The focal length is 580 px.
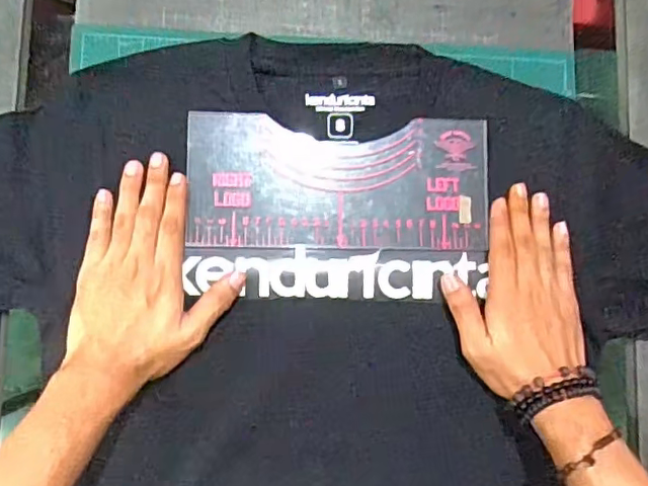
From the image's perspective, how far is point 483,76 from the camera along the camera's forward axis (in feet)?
1.708

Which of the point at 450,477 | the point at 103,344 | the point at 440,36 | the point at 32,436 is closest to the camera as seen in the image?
the point at 32,436

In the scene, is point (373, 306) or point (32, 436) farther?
point (373, 306)

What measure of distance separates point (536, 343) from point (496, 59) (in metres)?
0.258

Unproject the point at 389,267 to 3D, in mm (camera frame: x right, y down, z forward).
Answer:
(56, 21, 498)

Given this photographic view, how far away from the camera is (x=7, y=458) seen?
369mm

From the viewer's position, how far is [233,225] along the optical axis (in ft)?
1.604

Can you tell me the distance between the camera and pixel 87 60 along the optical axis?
19.65 inches

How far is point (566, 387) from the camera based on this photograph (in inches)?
17.77

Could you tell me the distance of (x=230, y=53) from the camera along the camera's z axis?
0.501 m

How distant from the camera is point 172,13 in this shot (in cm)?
51.3

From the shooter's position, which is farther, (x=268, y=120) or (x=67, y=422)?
(x=268, y=120)

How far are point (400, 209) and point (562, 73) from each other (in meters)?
0.199

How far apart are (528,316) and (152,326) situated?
0.297 metres

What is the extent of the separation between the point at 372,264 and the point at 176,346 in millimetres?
173

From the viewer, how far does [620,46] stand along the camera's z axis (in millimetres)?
558

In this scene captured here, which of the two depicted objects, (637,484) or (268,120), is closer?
(637,484)

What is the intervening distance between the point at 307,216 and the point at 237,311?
99mm

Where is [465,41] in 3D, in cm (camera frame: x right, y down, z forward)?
(13.0, -18.6, 53.6)

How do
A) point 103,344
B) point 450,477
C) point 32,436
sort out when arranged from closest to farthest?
1. point 32,436
2. point 103,344
3. point 450,477

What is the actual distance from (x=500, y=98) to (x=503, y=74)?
0.083 feet

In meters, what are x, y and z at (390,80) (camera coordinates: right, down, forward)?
(0.058, -0.143, 0.513)

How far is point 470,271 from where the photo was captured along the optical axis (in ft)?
1.653
